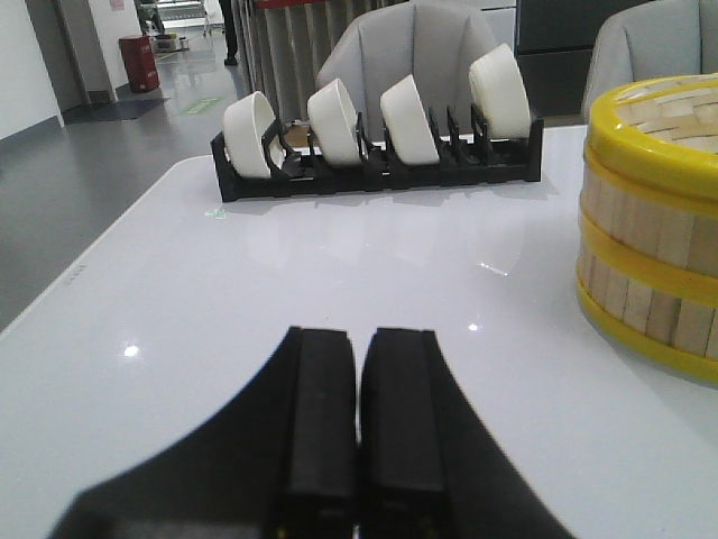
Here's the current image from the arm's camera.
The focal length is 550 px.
What is the depth value of the spot at pixel x=531, y=218 in inches? No need to be exact.
Answer:
I'd say 23 in.
What's the camera depth reading for the spot at pixel x=259, y=120 in inches? No need to be exact.
Answer:
28 in or so.
camera to the spot at pixel x=478, y=319 distance pls
Report lengths in inches. No need to be exact.
Answer:
It's 17 in away.
checking depth order, the spot at pixel x=145, y=236 or the spot at pixel x=576, y=160 nearer the camera?
Answer:
Looks like the spot at pixel x=145, y=236.
Can you tell how far the spot at pixel x=328, y=370 is from the camera in inches? No need to be exact.
Answer:
It's about 4 in away.
Need depth of the spot at pixel x=57, y=310 from the camera. Report lengths in inches. No need to be exact.
Answer:
It's roughly 20 in from the lens.
distance from the spot at pixel x=531, y=218 to the spot at pixel x=145, y=236 in inches? No need to be exact.
Answer:
Close to 17 in.
